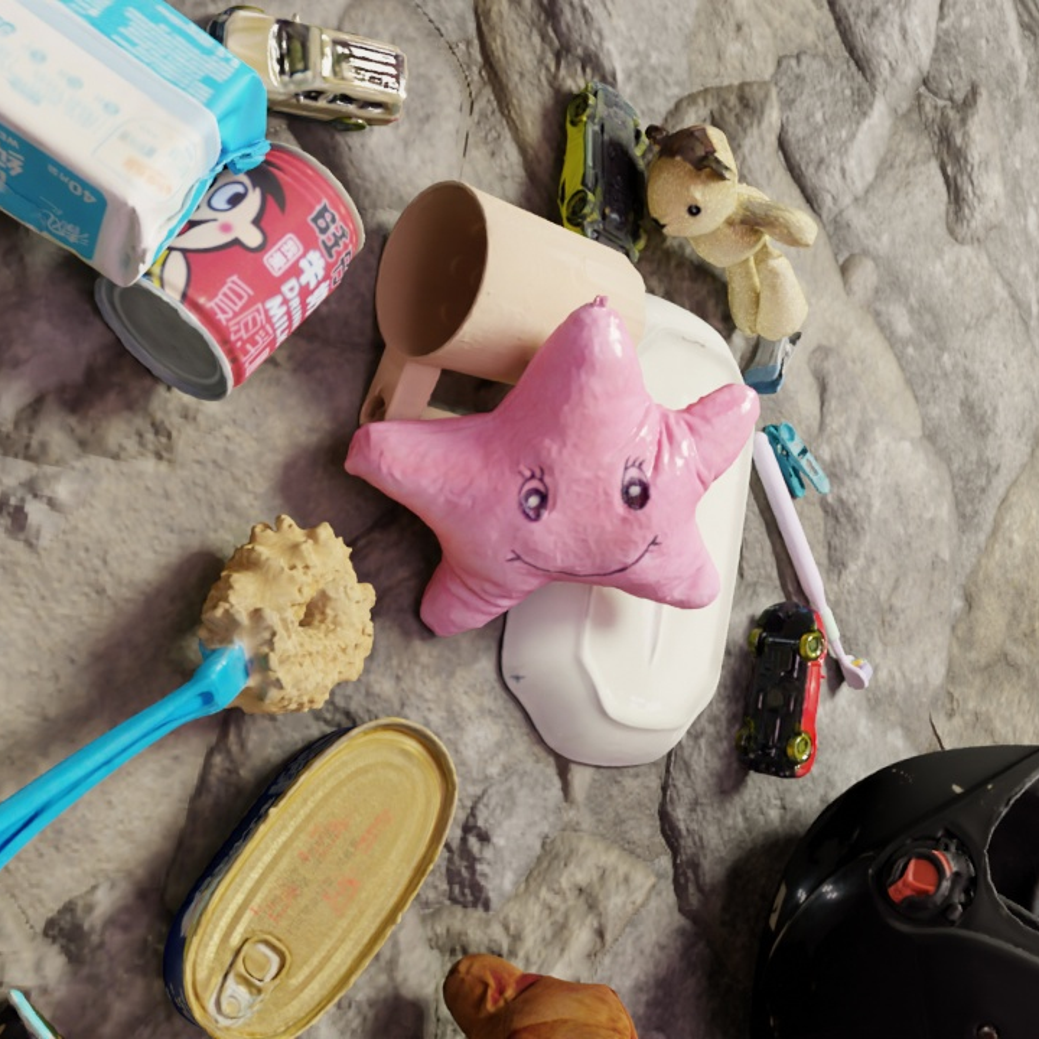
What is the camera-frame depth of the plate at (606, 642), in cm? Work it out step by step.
Edges: (729, 350), (552, 750)
Actual size parallel to the image plane ≈ 24.2 cm
Size in the image = √((729 - 552)² + (750 - 350)²) = 437 px
Focal length ≈ 1320 px
Distance = focal length × actual size / size in the image = 1320 × 24.2 / 437 = 73.1 cm
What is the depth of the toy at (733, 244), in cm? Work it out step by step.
Edges: (647, 127), (802, 326)
Actual size parallel to the image plane ≈ 14.0 cm
Size in the image = √((802 - 647)² + (326 - 127)²) = 252 px
Distance = focal length × actual size / size in the image = 1320 × 14.0 / 252 = 73.3 cm
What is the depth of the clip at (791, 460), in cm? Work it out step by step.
Edges: (789, 423), (822, 496)
Actual size parallel to the image plane ≈ 5.0 cm
Size in the image = √((822 - 789)² + (496 - 423)²) = 80 px
Distance = focal length × actual size / size in the image = 1320 × 5.0 / 80 = 82.5 cm
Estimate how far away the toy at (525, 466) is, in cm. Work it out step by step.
Edges: (345, 456), (740, 456)
Actual size parallel to the image plane ≈ 18.4 cm
Size in the image = 740 - 345 = 395 px
Distance = focal length × actual size / size in the image = 1320 × 18.4 / 395 = 61.5 cm
